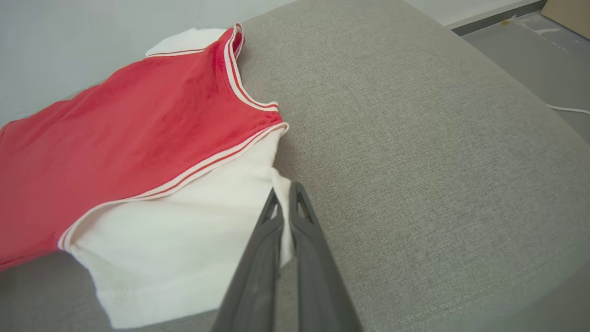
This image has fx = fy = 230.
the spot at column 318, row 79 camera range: 26 cm
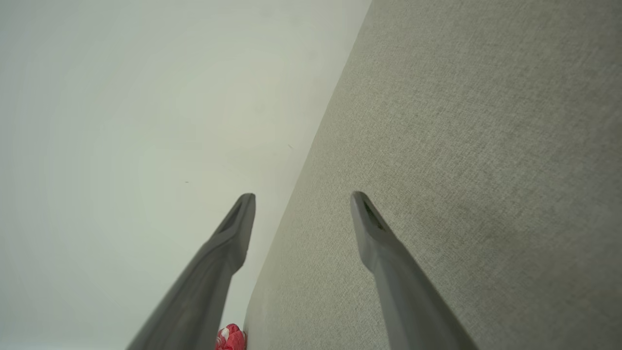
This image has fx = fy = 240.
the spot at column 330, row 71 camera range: 58 cm
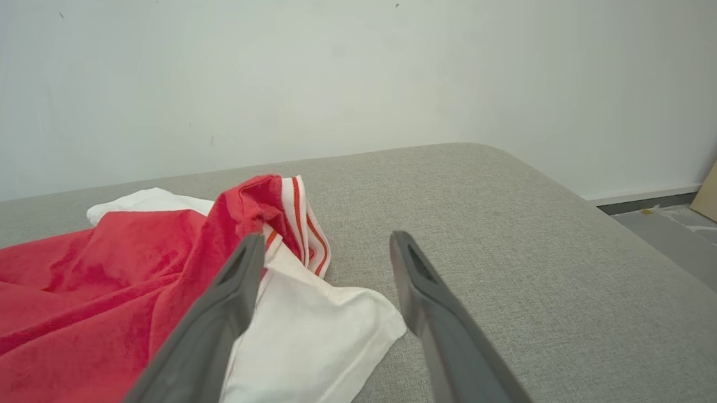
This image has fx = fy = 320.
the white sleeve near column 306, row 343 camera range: 18 cm
